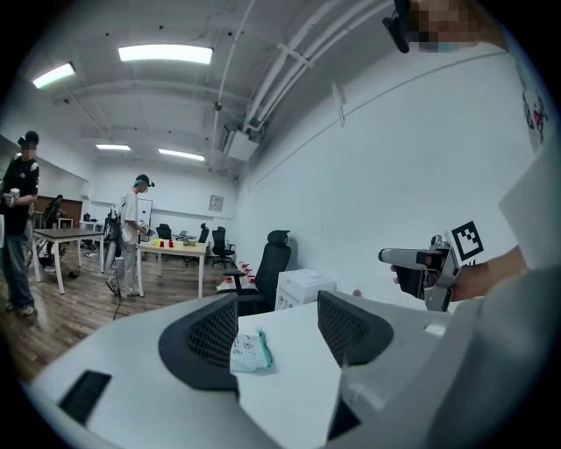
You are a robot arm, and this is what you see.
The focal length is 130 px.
Estimate the distance from the camera to pixel [377, 145].
[a] 1 ft
[b] 2 ft

[b] 2 ft

Estimate the distance from the camera to pixel [269, 251].

5 ft

Estimate the distance from the camera to pixel [232, 163].
[a] 79 ft
[b] 43 ft
[c] 13 ft
[d] 24 ft

[c] 13 ft

Estimate the distance from the camera to pixel [218, 195].
[a] 15 ft
[b] 7 ft
[c] 3 ft

[a] 15 ft

Estimate the distance from the camera to pixel [173, 176].
[a] 12 ft
[b] 7 ft
[c] 4 ft

[a] 12 ft

Estimate the distance from the camera to pixel [235, 150].
[a] 9 ft
[b] 27 ft
[c] 16 ft

[a] 9 ft

